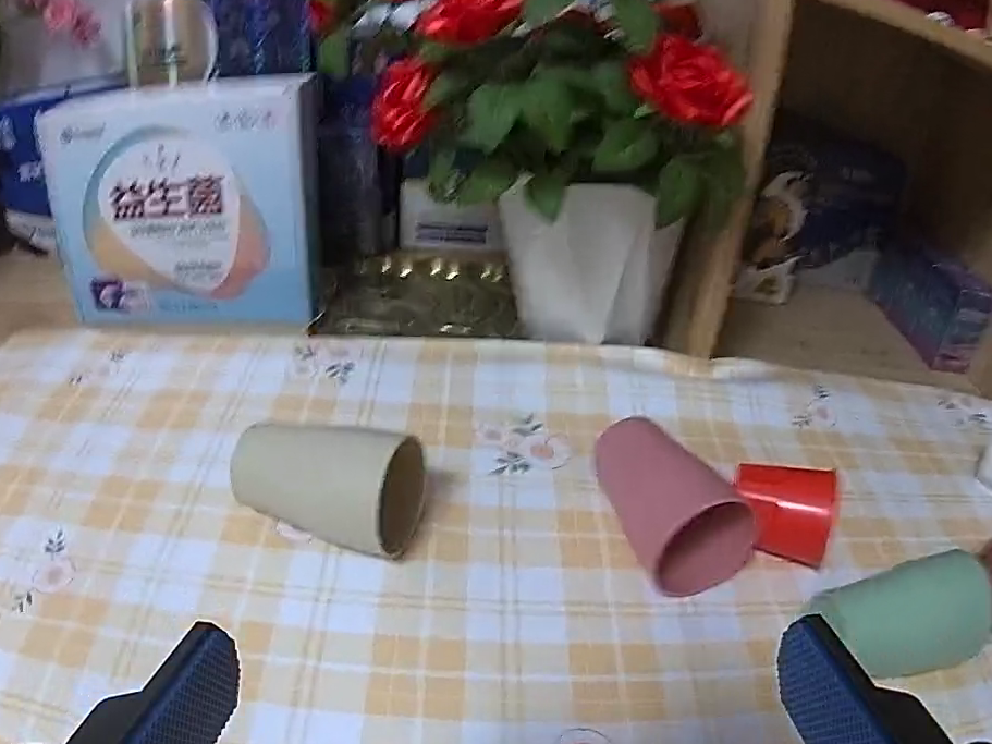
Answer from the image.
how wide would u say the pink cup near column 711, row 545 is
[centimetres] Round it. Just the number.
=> 6
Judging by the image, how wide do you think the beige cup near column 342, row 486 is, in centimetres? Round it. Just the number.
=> 6
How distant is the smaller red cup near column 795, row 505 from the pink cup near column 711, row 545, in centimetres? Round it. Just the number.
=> 6
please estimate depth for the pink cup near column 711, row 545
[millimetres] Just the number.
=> 398
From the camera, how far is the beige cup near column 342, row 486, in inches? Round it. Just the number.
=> 14
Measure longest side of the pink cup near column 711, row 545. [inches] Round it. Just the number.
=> 5
